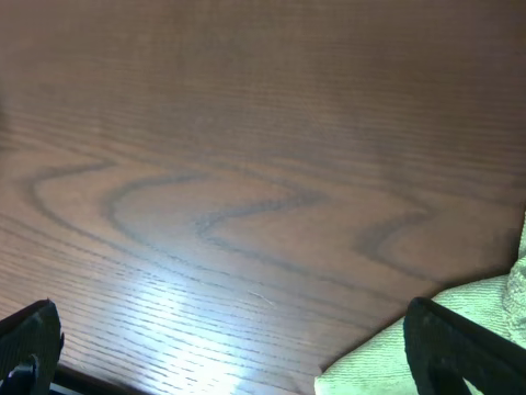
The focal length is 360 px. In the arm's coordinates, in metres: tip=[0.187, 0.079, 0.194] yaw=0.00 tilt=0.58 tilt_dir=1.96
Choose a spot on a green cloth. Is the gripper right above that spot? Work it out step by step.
Green cloth: at (523, 303)
Where the gripper would land: (289, 263)
Error right in the picture ≈ 0.154 m
Error up in the picture ≈ -0.021 m
Picture right, in the arm's axes = (cos(yaw), sin(yaw)) = (cos(0.00), sin(0.00)) = (1.000, 0.000)
Picture up, in the arm's axes = (-sin(yaw), cos(yaw)) = (0.000, 1.000)
Move = error right × picture right + error up × picture up = 0.154 × (1.000, 0.000) + (-0.021) × (0.000, 1.000) = (0.154, -0.021) m
Goal = tip + move = (0.187, 0.079) + (0.154, -0.021) = (0.341, 0.058) m
Length of the move = √(0.154² + (-0.021)²) = 0.155 m
Lined up (within 0.02 m)? 0.155 ≥ 0.02, so no
